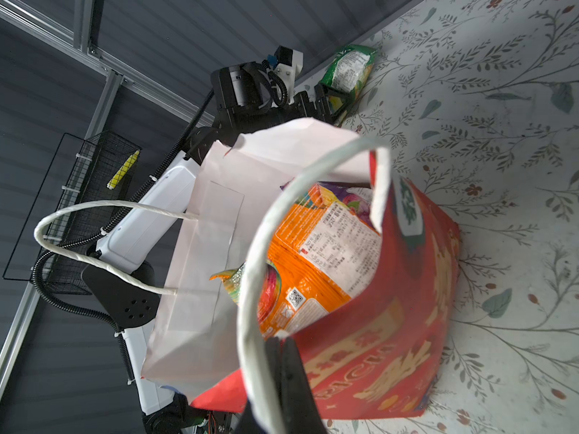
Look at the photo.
Q: What's the z-distance of the spot at pixel 484,343 from the camera? (in millimeters)
A: Roughly 257 millimeters
Q: Compute the depth of the spot at pixel 29,151 in camera coordinates. (in millimeters)
A: Roughly 581 millimeters
Q: Estimate the camera's range to the spot at pixel 336,401. (in millimeters)
A: Roughly 141 millimeters
Q: How far away from the viewer does the spot at pixel 510,391 sit? (in millimeters)
A: Roughly 236 millimeters
Q: How far is the spot at pixel 515,159 to the spot at pixel 561,387? (in millimeters)
A: Roughly 205 millimeters
Q: Find the depth of the spot at pixel 540,164. (in millimeters)
A: Roughly 260 millimeters
Q: the spot at pixel 515,159 vs the spot at pixel 561,387, which is further away
A: The spot at pixel 515,159
